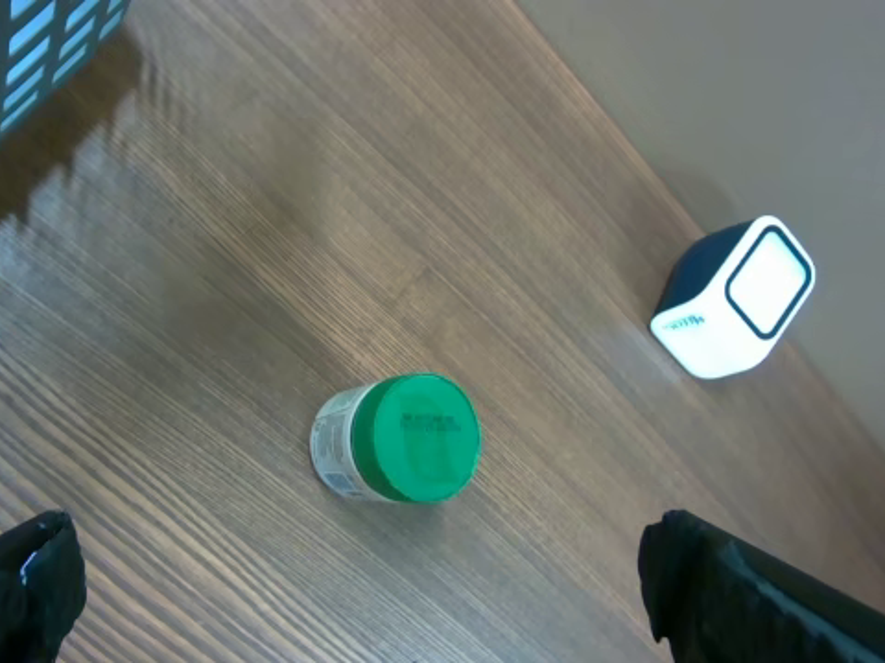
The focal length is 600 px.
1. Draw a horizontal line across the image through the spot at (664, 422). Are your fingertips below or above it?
Below.
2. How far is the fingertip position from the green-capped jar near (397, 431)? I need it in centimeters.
20.3 centimeters.
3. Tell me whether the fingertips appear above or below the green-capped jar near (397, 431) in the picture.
Below.
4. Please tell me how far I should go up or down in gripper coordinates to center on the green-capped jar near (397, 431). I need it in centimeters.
10.3 centimeters down.
